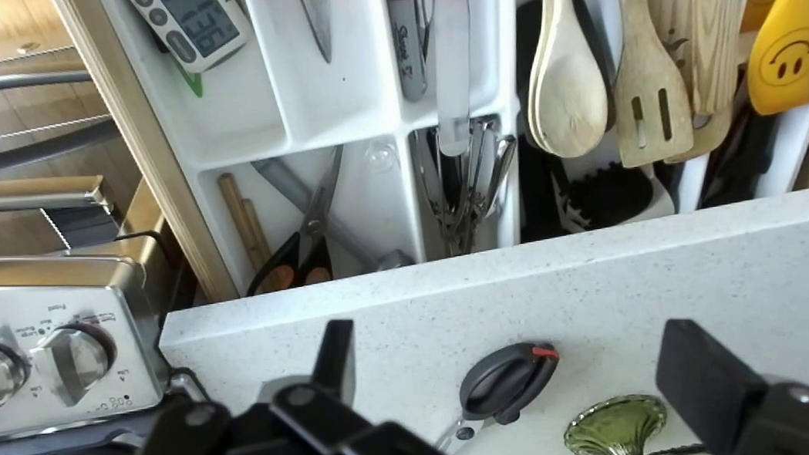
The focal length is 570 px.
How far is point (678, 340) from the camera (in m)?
0.149
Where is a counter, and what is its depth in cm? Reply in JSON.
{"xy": [394, 340], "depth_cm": 48.6}
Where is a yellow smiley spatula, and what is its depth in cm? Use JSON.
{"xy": [790, 57], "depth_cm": 46.2}
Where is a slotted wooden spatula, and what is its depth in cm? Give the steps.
Pixel: (652, 116)
Edges: (615, 84), (682, 79)
Span in pixels = √((682 − 615)² + (84 − 79)²) = 67 px
True span ≈ 5.2 cm
Distance = focal length × true span / span in pixels = 570 × 5.2 / 67 = 44.2 cm
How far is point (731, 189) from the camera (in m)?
0.591
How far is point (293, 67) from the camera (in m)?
0.466
